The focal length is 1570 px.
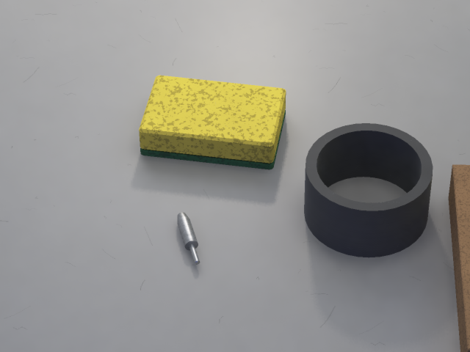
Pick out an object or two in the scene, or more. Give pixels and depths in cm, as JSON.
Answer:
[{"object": "sponge", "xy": [213, 122], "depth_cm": 120.1}]

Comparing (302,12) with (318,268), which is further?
(302,12)

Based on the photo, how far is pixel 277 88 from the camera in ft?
4.031

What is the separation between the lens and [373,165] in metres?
1.186

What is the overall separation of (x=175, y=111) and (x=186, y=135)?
0.089ft

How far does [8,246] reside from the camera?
1147mm

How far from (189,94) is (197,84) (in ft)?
0.042

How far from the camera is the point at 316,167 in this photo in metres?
1.134

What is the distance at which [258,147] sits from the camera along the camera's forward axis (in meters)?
1.186

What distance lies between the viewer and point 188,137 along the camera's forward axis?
119.2cm

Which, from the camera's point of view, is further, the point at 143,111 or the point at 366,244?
the point at 143,111

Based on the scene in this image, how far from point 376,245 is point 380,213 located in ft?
0.108

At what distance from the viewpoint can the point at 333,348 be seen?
107.4 centimetres

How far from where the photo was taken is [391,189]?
118.5 centimetres

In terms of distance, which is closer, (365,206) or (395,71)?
(365,206)

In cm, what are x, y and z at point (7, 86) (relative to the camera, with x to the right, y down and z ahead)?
(-18.5, -7.3, 127.5)

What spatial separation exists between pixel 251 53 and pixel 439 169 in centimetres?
20.0

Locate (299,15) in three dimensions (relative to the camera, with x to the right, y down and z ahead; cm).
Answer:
(5.5, -13.7, 133.8)
